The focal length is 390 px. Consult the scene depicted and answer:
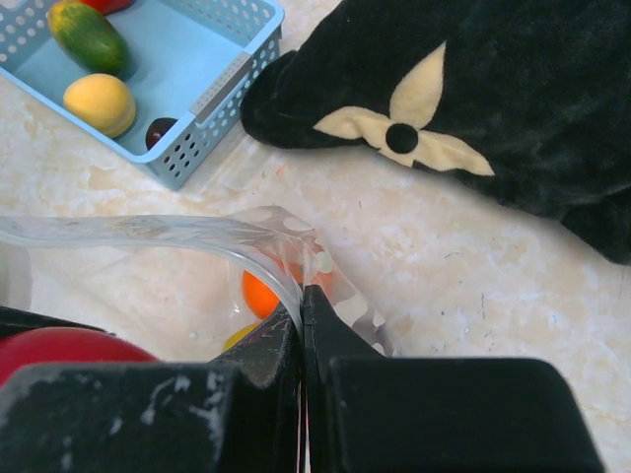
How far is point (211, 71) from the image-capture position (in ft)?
1.467

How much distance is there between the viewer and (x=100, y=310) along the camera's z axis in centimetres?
37.0

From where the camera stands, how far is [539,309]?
35.8cm

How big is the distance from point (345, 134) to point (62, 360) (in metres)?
0.311

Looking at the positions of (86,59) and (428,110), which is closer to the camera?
(428,110)

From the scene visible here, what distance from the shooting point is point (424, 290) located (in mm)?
366

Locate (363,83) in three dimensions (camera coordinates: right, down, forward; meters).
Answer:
(0.039, -0.129, 0.317)

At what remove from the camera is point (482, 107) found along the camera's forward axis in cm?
29.0

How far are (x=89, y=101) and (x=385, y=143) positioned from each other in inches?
11.31

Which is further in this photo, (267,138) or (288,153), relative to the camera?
(288,153)

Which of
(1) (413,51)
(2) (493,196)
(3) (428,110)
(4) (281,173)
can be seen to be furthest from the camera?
(4) (281,173)

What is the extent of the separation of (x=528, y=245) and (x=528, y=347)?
98 mm

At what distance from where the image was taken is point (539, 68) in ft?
0.851

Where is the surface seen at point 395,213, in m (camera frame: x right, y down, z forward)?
(0.081, -0.027, 0.391)

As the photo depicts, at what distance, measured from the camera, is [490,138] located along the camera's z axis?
306 mm

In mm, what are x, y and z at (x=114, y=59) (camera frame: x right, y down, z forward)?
(-211, -190, 402)

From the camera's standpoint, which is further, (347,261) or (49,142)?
(49,142)

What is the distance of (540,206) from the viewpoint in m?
0.332

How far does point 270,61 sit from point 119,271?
266 millimetres

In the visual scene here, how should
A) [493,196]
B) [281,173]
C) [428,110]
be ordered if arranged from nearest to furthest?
[428,110], [493,196], [281,173]

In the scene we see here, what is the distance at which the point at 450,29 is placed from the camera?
0.885 ft

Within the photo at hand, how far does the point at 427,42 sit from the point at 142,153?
30.5cm

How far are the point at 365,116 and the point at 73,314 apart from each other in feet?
1.098
